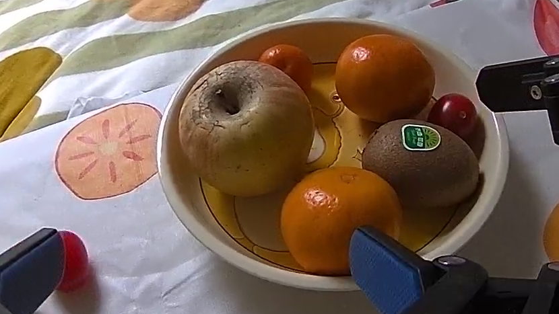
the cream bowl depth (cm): 24
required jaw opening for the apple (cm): 7
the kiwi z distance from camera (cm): 24
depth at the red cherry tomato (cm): 26
